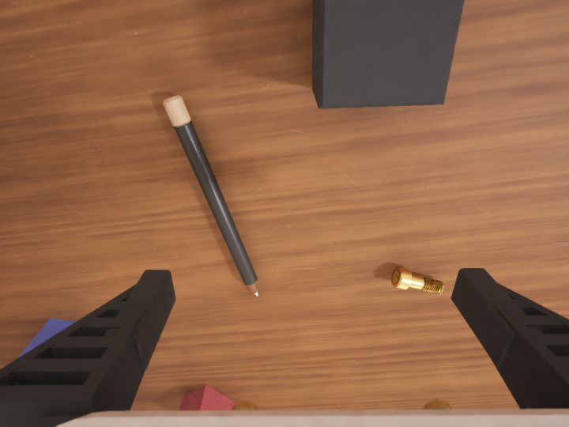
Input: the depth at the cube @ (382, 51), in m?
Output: roughly 0.103 meters
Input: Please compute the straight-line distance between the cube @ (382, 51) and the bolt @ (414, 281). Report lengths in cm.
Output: roughly 13.4 centimeters
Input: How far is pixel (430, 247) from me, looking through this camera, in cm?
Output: roughly 19.1 centimeters
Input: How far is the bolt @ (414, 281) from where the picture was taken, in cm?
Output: roughly 19.2 centimeters
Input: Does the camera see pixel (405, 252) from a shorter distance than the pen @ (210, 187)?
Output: no
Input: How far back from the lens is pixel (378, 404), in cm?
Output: roughly 27.0 centimeters
